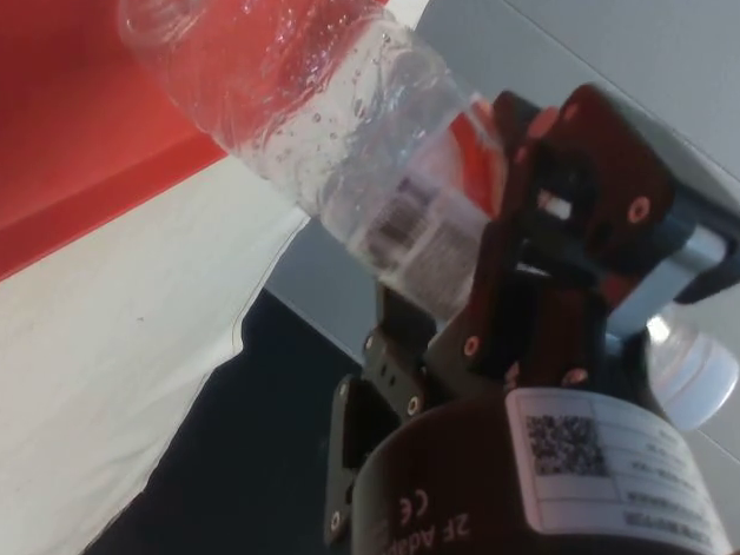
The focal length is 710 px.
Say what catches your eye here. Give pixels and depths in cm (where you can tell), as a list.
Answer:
- bottle (311, 103)
- tray (54, 127): 25.2 cm

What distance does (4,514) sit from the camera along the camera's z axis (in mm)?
533

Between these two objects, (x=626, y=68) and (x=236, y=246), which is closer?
(x=236, y=246)

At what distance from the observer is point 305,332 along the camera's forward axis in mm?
1181

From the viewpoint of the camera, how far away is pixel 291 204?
666mm

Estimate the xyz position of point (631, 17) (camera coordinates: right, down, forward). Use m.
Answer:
(0.322, -0.321, 0.898)

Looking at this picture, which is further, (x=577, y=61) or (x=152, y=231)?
(x=577, y=61)

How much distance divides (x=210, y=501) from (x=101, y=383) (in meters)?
0.670

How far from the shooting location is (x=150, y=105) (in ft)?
0.977

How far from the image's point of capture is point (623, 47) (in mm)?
919

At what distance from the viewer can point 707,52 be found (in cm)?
87.6

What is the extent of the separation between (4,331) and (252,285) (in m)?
0.426

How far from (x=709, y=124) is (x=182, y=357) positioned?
2.308 feet

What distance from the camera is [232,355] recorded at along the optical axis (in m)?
0.914

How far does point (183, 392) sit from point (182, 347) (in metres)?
0.180

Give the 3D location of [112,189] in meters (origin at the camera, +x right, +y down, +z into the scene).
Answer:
(-0.108, -0.037, 0.304)

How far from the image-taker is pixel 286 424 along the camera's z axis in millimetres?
1151

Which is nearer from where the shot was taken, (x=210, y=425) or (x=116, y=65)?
(x=116, y=65)
